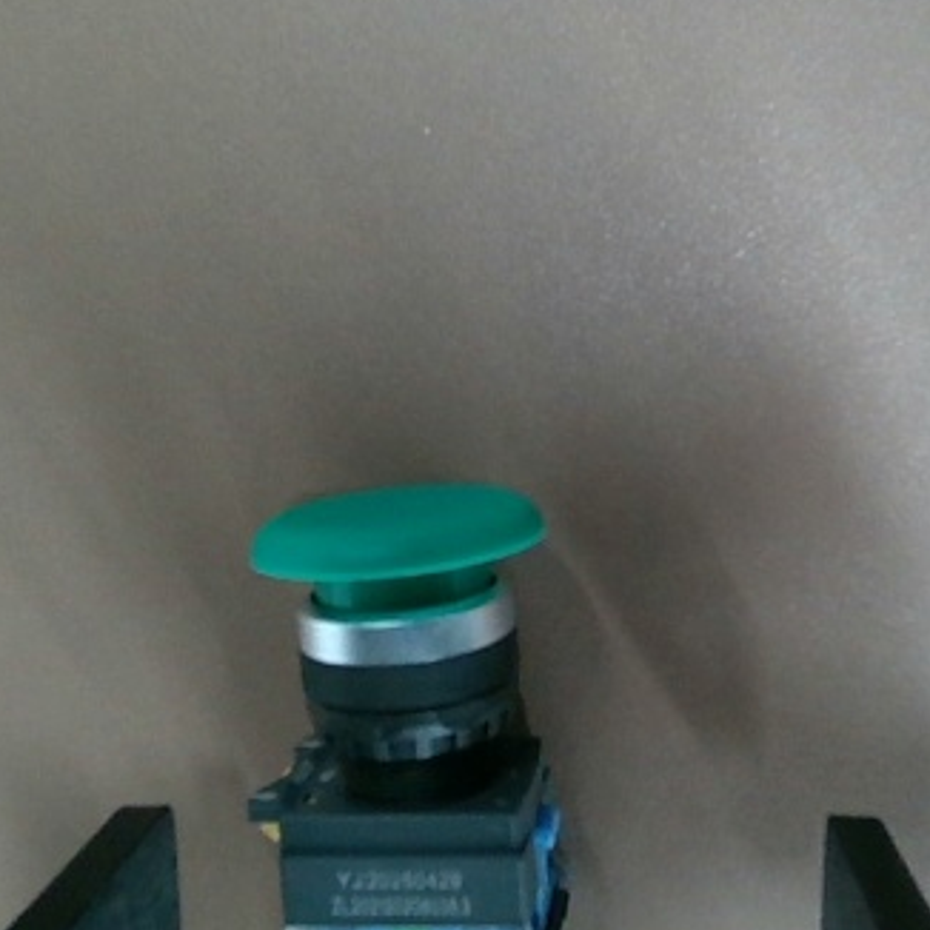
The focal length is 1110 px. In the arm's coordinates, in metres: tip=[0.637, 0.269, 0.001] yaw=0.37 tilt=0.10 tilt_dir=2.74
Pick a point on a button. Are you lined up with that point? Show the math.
Button: pixel (400, 808)
Spot straight below the gripper: (510, 842)
Gap right in the picture ≈ -0.010 m
Gap up in the picture ≈ 0.015 m
Picture right, in the arm's axes = (cos(yaw), sin(yaw)) = (cos(0.37), sin(0.37)) = (0.932, 0.362)
Picture up, in the arm's axes = (-sin(yaw), cos(yaw)) = (-0.362, 0.932)
Move = gap right × picture right + gap up × picture up = -0.010 × (0.932, 0.362) + 0.015 × (-0.362, 0.932) = (-0.015, 0.010) m
Goal = tip + move = (0.637, 0.269) + (-0.015, 0.010) = (0.622, 0.279) m
Distance to move = √((-0.015)² + 0.010²) = 0.018 m
Lined up (within 0.02 m)? 0.018 < 0.02, so yes
